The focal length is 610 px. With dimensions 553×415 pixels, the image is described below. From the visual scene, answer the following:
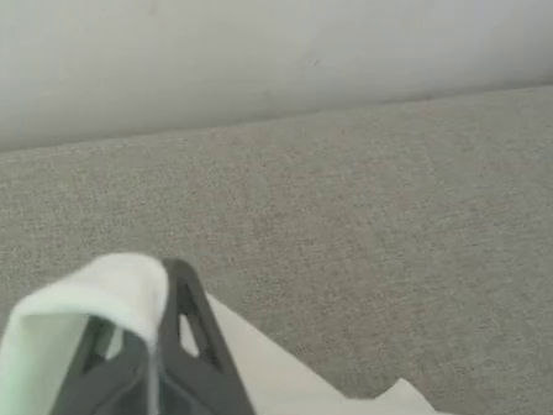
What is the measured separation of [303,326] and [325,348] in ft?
0.041

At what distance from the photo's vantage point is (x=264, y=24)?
363 mm

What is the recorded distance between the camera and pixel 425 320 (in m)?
0.280

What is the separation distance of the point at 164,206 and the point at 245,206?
3.8 cm

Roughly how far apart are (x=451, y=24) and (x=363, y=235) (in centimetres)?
18.4

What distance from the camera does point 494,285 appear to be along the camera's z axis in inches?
11.84

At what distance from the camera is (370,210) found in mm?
311

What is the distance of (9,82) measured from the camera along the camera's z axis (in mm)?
349

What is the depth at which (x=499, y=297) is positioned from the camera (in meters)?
0.298

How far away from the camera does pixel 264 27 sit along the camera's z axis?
1.204ft

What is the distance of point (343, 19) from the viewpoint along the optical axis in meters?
0.378

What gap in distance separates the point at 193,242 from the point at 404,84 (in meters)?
0.247

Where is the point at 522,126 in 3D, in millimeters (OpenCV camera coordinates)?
(141, -47, 382)

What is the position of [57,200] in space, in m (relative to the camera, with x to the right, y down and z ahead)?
(-0.101, -0.002, 0.270)

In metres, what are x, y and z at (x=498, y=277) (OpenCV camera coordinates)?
(0.100, 0.033, 0.304)

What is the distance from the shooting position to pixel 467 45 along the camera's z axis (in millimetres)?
436

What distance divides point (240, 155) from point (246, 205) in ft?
0.107

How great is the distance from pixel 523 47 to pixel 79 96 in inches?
12.11
